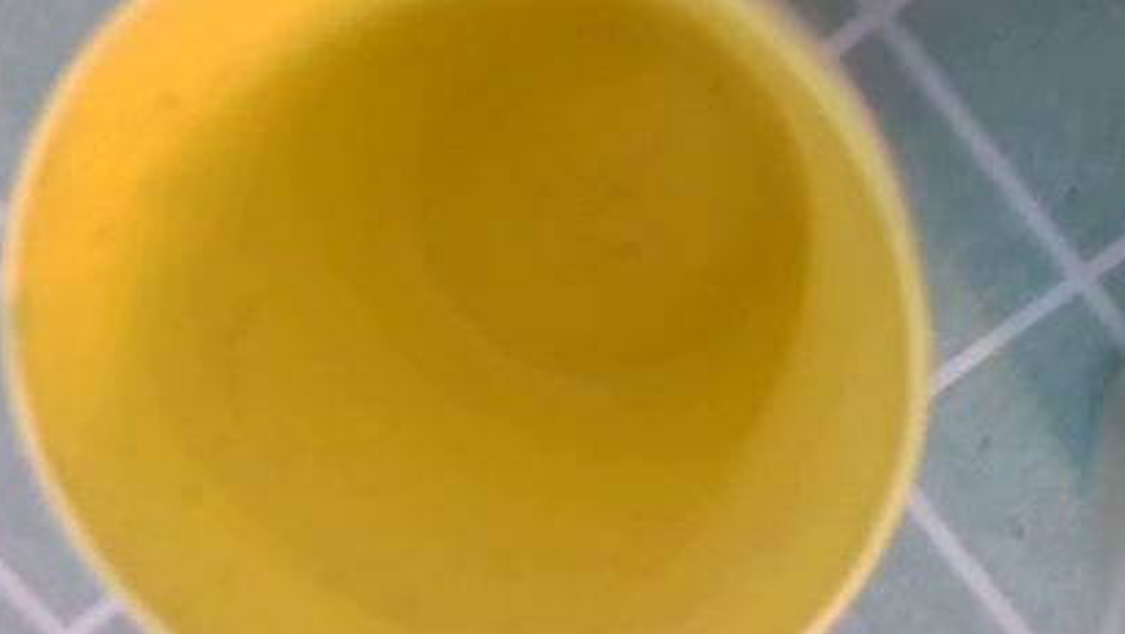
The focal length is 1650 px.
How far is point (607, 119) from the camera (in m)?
0.213
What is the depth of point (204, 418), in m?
0.158
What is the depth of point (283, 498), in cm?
16.2
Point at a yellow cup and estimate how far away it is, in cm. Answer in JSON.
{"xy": [467, 319], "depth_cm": 21.5}
